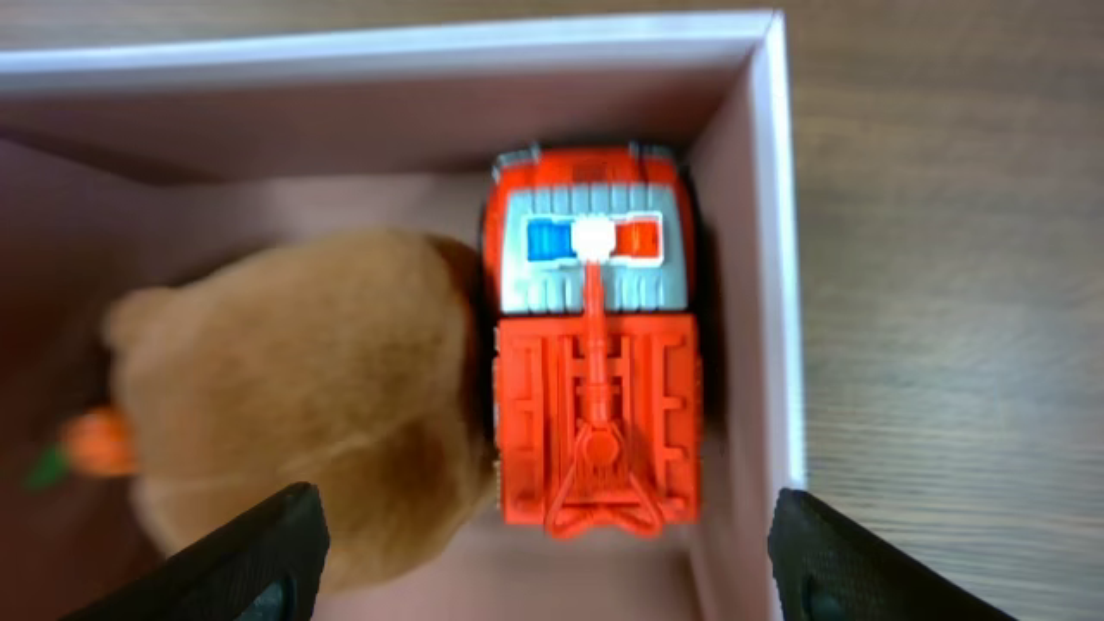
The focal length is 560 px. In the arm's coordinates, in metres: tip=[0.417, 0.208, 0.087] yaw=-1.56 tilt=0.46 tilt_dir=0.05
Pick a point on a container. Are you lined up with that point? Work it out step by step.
Container: pixel (194, 152)
Spot straight below the gripper: (549, 473)
Offset right in the picture ≈ -0.104 m
Offset up in the picture ≈ 0.081 m
Picture right, in the arm's axes = (cos(yaw), sin(yaw)) = (cos(-1.56), sin(-1.56)) = (0.011, -1.000)
Picture up, in the arm's axes = (-sin(yaw), cos(yaw)) = (1.000, 0.011)
Move = offset right × picture right + offset up × picture up = -0.104 × (0.011, -1.000) + 0.081 × (1.000, 0.011) = (0.080, 0.105) m
Goal = tip + move = (0.417, 0.208) + (0.080, 0.105) = (0.497, 0.313) m
Distance to move = √(0.080² + 0.105²) = 0.132 m
Lined up (within 0.02 m)? 0.132 ≥ 0.02, so no
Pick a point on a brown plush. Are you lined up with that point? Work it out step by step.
Brown plush: pixel (294, 376)
Spot straight below the gripper: (549, 473)
Offset right in the picture ≈ -0.054 m
Offset up in the picture ≈ 0.021 m
Picture right, in the arm's axes = (cos(yaw), sin(yaw)) = (cos(-1.56), sin(-1.56)) = (0.011, -1.000)
Picture up, in the arm's axes = (-sin(yaw), cos(yaw)) = (1.000, 0.011)
Move = offset right × picture right + offset up × picture up = -0.054 × (0.011, -1.000) + 0.021 × (1.000, 0.011) = (0.020, 0.054) m
Goal = tip + move = (0.417, 0.208) + (0.020, 0.054) = (0.437, 0.262) m
Distance to move = √(0.020² + 0.054²) = 0.058 m
Lined up (within 0.02 m)? 0.058 ≥ 0.02, so no
